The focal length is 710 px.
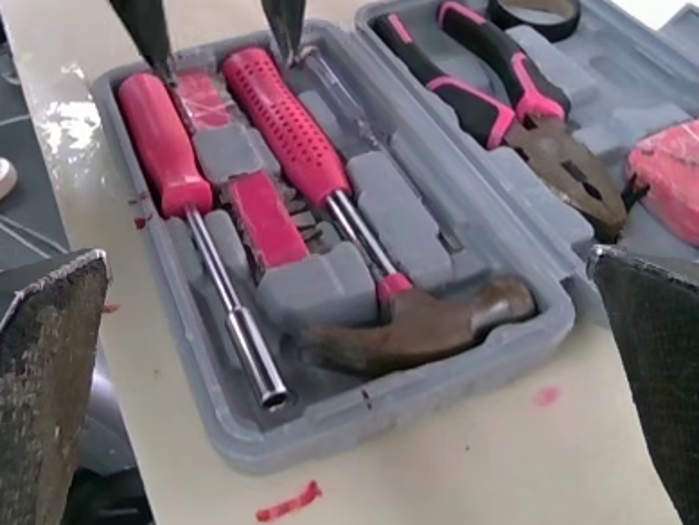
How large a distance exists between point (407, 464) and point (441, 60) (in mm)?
195

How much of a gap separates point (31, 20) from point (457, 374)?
0.32 m

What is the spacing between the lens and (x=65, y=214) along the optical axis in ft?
0.92

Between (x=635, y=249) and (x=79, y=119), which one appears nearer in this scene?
(x=635, y=249)

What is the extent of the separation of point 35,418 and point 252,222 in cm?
17.7

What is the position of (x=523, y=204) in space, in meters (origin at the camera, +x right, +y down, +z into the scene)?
(0.062, -0.021, 0.257)

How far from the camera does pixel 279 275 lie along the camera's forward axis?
0.771 ft

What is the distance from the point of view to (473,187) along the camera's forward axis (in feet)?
0.85

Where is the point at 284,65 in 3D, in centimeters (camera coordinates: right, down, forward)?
(-3.0, -9.2, 32.3)

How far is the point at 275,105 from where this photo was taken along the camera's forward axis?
0.953 ft

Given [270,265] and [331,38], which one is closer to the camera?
[270,265]

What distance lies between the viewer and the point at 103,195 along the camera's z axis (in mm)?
283

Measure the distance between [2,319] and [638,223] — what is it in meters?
0.24

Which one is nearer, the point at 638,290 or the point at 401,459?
the point at 638,290

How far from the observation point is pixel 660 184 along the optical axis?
266 millimetres

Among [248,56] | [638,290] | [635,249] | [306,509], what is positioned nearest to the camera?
[638,290]

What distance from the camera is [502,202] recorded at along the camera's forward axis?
25.7 centimetres

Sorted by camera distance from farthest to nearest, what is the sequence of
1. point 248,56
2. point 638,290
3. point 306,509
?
1. point 248,56
2. point 306,509
3. point 638,290

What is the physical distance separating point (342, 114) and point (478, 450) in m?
0.15

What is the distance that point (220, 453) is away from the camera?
7.83 inches

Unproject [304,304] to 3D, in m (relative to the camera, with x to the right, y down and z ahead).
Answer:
(-0.015, 0.014, 0.231)

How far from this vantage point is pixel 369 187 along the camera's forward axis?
266mm

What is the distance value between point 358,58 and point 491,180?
0.09 m
